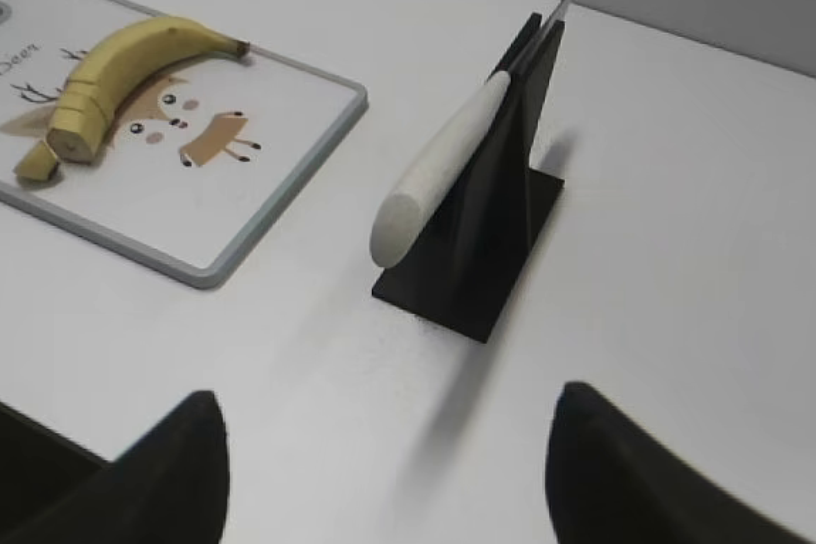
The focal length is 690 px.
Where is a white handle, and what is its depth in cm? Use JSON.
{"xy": [403, 213], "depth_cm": 28.4}
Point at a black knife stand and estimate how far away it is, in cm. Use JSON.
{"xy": [460, 270], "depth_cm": 41.6}
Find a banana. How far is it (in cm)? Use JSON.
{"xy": [148, 46], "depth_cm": 51.9}
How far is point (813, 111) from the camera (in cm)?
57.8
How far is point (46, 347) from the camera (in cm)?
39.8
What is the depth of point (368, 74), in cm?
56.9
